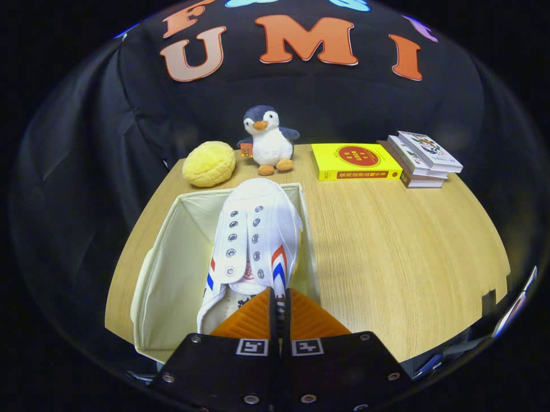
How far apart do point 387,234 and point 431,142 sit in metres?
0.52

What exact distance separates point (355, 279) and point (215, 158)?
459mm

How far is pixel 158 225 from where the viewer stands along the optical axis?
43.3cm

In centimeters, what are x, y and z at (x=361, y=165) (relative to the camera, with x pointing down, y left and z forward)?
(-13.6, -24.3, 48.4)

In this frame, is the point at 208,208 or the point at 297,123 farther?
the point at 297,123

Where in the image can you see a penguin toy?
(268, 140)

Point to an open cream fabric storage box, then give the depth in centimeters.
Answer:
[165,274], 19.4 centimeters

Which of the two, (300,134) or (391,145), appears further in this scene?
(300,134)

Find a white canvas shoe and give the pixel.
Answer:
(254, 240)

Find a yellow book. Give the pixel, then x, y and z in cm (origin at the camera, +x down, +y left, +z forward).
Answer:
(355, 162), at (-14.8, -23.1, 49.6)

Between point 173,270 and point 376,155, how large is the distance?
0.62 m

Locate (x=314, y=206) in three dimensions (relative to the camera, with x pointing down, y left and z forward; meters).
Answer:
(0.002, -0.091, 0.425)

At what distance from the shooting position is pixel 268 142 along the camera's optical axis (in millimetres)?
493

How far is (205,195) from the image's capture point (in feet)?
0.85

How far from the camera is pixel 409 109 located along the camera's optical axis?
0.54 meters

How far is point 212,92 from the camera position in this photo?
23.38 inches

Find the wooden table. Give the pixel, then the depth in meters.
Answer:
(394,252), 0.310 meters

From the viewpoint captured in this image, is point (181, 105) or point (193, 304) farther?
point (181, 105)

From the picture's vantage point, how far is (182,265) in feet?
0.78

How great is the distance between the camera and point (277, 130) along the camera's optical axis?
1.596 feet

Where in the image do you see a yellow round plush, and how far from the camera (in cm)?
(209,163), 46.7 cm

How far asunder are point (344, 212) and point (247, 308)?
0.35m

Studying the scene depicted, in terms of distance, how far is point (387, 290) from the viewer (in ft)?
0.83
